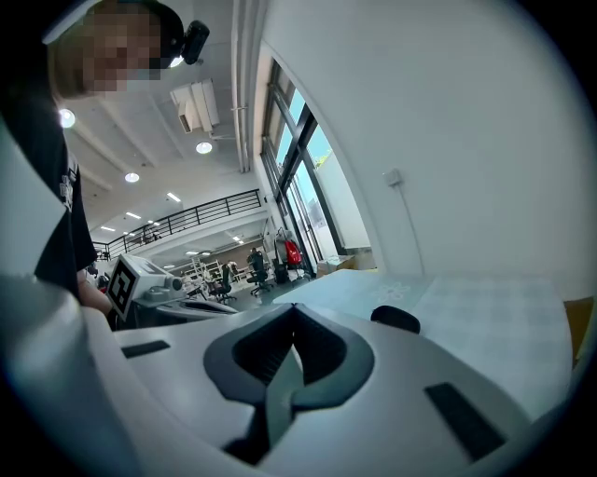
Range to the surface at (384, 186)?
roughly 80 cm

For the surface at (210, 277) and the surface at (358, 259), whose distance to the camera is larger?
the surface at (210, 277)

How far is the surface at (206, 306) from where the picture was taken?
roughly 17 cm

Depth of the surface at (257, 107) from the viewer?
roughly 275 cm

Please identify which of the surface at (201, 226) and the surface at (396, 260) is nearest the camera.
the surface at (396, 260)

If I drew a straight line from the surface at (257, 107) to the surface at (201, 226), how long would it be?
roughly 420 cm

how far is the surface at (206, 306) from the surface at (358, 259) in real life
roughly 194 cm

